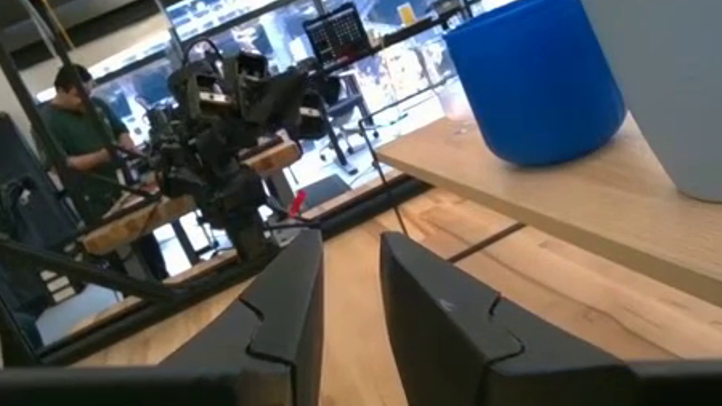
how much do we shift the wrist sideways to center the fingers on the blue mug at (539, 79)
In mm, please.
107 mm right
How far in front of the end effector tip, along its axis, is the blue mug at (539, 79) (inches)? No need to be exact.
~7 in
